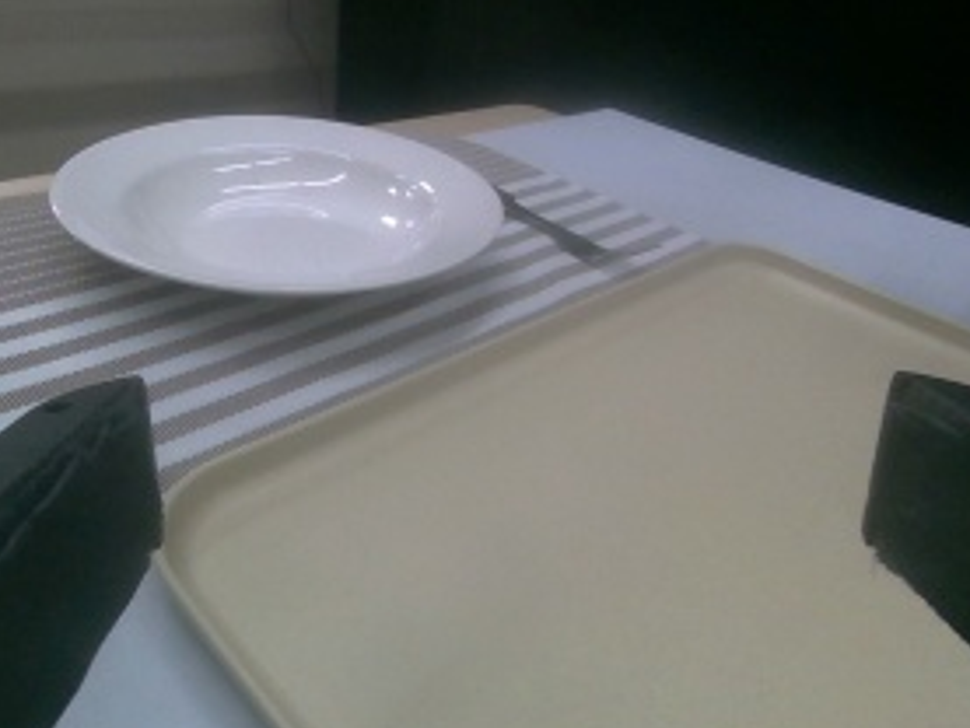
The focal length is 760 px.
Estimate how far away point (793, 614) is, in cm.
22.6
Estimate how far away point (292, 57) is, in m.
1.765
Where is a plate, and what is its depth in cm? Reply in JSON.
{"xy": [250, 204], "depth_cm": 41.5}
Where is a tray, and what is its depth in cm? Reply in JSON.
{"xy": [523, 575], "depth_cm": 22.7}
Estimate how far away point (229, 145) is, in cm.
42.9
